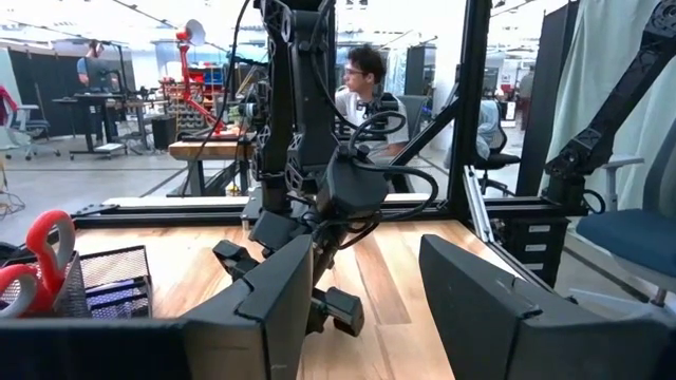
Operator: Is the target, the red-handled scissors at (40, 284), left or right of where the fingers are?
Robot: left
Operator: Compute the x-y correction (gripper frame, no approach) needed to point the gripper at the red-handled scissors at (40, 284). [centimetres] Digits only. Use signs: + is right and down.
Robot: (-22.2, 8.7)
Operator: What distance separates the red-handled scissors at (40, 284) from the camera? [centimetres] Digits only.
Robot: 23.9
